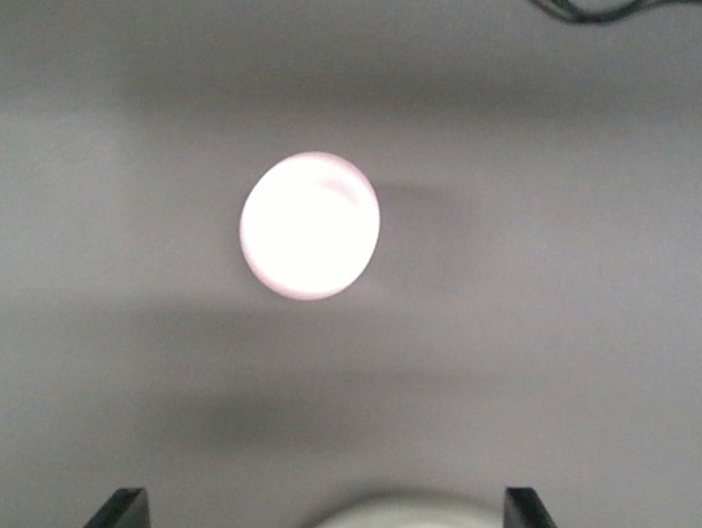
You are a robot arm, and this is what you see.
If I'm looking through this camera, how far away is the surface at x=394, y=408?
43.7 cm
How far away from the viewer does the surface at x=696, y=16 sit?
39.8 cm
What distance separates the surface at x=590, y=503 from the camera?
43.6 cm
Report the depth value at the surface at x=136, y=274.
43.7 cm
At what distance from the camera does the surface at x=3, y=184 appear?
43.6 cm
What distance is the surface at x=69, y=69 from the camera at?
42.5 cm
